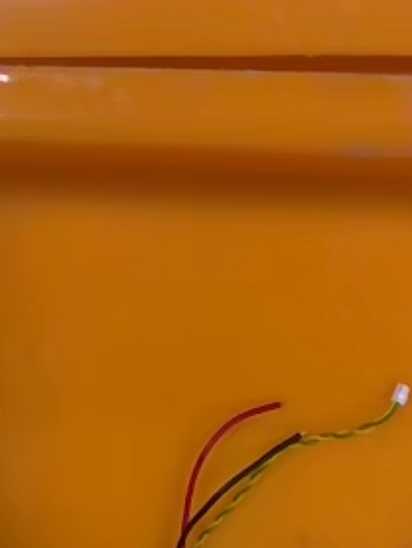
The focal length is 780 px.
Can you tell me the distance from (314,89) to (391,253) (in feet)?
0.260

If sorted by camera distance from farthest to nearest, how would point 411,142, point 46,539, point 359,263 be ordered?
1. point 46,539
2. point 359,263
3. point 411,142

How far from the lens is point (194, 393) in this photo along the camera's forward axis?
23.9cm

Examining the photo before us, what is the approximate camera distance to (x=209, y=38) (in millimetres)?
164

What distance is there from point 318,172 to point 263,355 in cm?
5.6

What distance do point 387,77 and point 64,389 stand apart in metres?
0.138

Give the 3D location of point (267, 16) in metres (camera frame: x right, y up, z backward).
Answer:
(0.013, 0.051, -0.163)

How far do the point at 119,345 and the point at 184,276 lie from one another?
0.029m

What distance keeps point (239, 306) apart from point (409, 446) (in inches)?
2.68

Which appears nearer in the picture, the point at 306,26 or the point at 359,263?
the point at 306,26

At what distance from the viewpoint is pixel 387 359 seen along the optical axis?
231 millimetres

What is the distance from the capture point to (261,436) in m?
0.238

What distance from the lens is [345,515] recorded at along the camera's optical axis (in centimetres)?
23.7

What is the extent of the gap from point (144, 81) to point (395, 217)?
0.305ft

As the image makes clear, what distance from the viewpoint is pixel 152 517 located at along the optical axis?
0.245 meters

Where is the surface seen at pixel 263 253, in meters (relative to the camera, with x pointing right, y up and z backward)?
(0.017, 0.006, -0.232)

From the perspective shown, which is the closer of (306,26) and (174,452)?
(306,26)

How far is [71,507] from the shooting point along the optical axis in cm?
24.8

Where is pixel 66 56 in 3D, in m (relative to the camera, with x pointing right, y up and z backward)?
(-0.028, 0.044, -0.169)

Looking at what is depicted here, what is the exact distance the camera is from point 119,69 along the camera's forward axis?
167 mm

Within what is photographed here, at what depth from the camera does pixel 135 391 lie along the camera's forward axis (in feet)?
0.791

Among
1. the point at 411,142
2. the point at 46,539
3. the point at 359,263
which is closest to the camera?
the point at 411,142

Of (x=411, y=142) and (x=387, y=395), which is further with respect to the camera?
(x=387, y=395)
